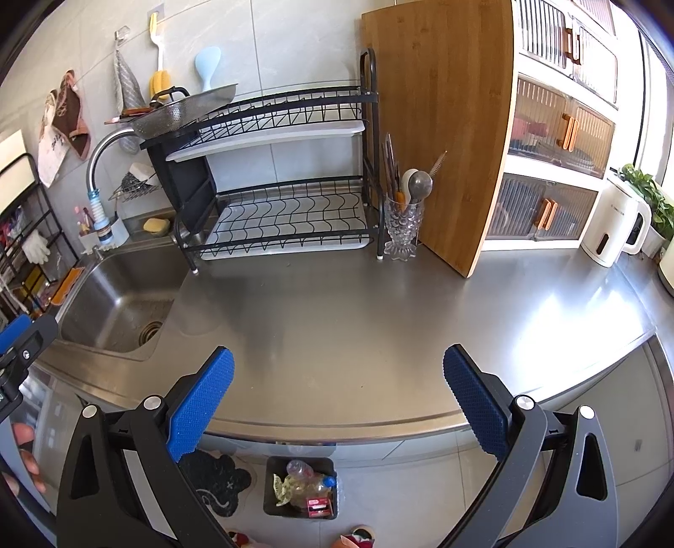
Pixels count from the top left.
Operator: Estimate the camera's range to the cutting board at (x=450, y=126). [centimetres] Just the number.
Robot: 33.6
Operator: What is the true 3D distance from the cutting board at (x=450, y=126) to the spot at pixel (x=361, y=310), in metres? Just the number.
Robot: 0.341
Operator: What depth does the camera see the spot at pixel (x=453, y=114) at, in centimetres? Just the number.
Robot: 31.9
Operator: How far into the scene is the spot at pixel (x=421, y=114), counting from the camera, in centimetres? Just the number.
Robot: 37.4
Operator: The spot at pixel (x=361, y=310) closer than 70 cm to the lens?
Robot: Yes.
